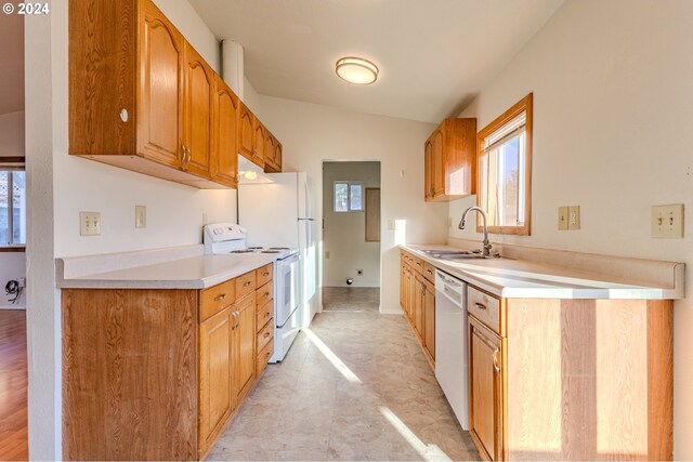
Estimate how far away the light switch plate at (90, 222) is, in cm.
142.9
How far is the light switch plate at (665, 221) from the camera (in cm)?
112.4
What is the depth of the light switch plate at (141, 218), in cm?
177.1
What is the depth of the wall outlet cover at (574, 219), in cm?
164.0
